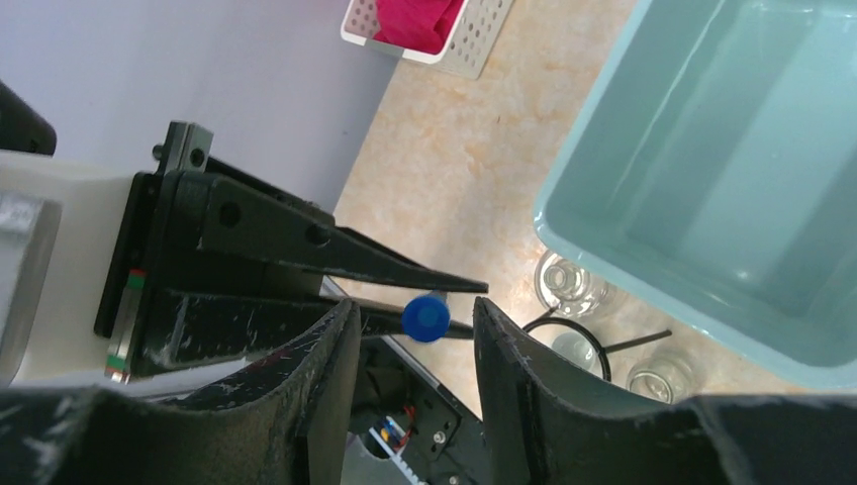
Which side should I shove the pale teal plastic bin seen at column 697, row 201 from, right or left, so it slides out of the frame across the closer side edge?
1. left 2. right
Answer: 1
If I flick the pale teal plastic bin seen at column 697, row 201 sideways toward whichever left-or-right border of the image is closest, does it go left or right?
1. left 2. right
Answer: 2
